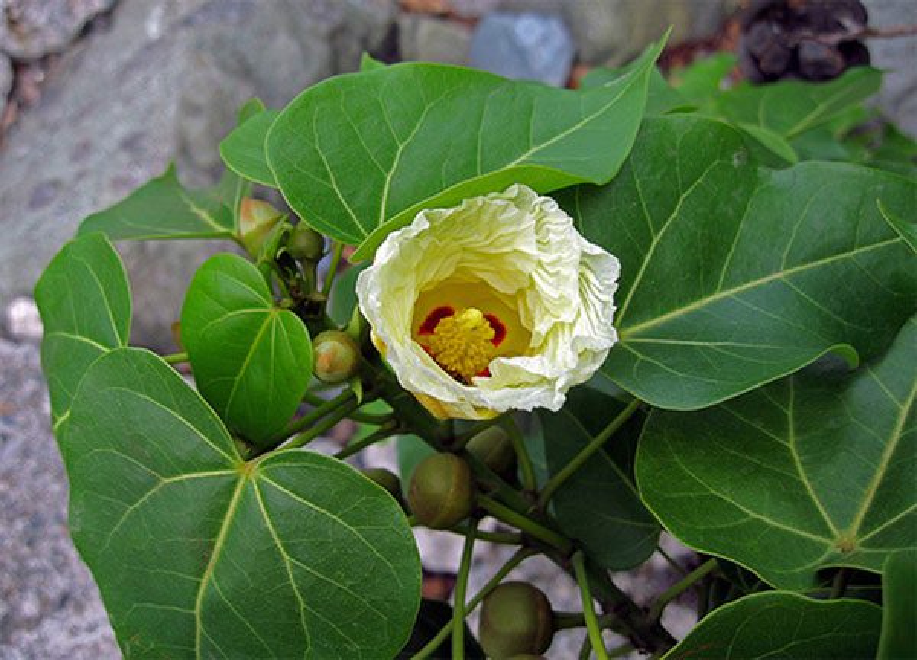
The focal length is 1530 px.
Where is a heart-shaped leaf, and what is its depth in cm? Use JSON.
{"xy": [442, 142], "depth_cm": 38.6}
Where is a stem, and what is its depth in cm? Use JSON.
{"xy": [586, 454], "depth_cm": 41.4}
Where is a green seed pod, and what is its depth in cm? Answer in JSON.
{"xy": [440, 491], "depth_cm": 39.0}
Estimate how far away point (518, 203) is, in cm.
35.8
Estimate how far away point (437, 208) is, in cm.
35.7
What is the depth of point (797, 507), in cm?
37.8
